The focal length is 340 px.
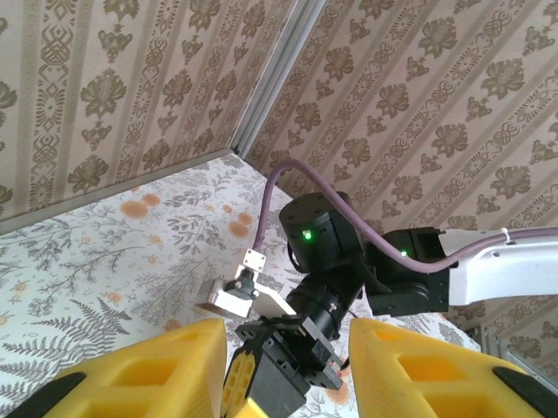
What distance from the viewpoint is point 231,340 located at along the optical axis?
1.470ft

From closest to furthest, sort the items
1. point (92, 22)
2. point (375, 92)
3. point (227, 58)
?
point (92, 22) → point (227, 58) → point (375, 92)

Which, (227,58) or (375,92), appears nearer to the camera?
(227,58)

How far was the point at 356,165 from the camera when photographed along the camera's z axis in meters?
0.787

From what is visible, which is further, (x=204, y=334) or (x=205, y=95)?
(x=205, y=95)

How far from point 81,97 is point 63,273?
8.61 inches

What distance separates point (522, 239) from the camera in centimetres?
31.0

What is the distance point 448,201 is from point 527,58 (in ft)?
0.956

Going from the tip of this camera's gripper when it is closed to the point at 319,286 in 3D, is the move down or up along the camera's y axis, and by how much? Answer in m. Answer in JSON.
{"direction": "down", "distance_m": 0.041}

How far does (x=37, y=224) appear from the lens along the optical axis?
0.444 metres

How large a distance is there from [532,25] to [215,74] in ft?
1.818

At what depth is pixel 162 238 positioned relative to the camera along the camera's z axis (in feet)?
1.721

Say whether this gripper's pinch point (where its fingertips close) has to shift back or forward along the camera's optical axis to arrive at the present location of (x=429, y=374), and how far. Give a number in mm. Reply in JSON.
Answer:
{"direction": "back", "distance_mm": 21}

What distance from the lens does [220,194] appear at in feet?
2.228

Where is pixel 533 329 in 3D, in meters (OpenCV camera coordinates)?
(0.548, 0.262, 0.733)

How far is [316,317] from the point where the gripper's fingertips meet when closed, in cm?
22.9

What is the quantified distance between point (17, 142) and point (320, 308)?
0.392 m

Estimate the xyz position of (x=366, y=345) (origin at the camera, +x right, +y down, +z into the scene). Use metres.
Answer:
(0.019, 0.030, 0.075)

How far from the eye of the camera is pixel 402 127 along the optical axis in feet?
2.348

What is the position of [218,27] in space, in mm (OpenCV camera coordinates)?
(-104, -297, 550)

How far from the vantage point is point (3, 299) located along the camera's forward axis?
1.174ft

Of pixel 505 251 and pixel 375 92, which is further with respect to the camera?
pixel 375 92

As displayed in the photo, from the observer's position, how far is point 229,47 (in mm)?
609

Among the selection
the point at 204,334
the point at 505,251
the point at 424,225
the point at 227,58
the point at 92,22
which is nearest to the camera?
the point at 204,334

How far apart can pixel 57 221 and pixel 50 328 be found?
0.161 meters

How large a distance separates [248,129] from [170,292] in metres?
0.506

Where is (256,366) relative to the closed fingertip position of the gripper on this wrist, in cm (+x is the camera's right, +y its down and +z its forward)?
(-2.2, 9.2, 18.0)
